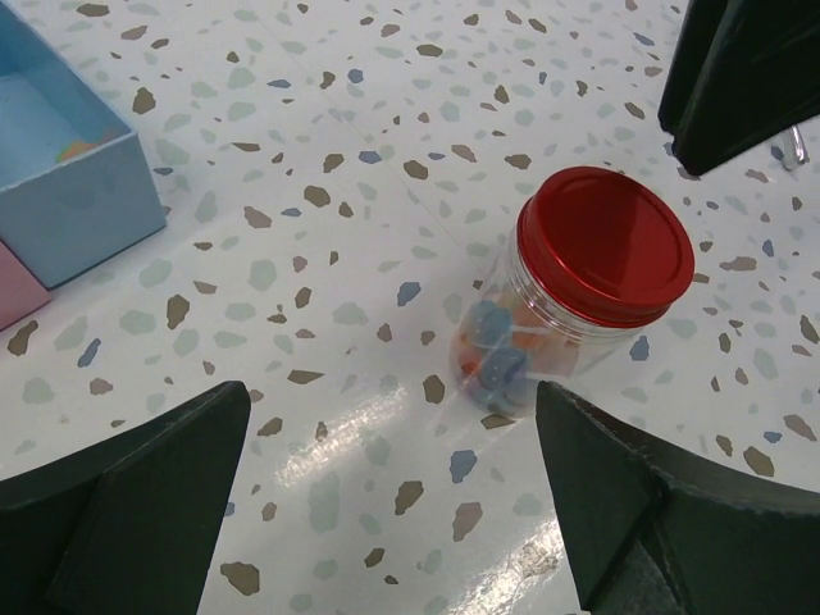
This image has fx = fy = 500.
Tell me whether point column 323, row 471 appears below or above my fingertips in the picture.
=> below
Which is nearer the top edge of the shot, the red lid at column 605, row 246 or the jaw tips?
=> the red lid at column 605, row 246
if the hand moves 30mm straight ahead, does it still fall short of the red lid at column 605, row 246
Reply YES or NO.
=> YES
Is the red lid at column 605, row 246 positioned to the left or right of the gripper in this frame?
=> right
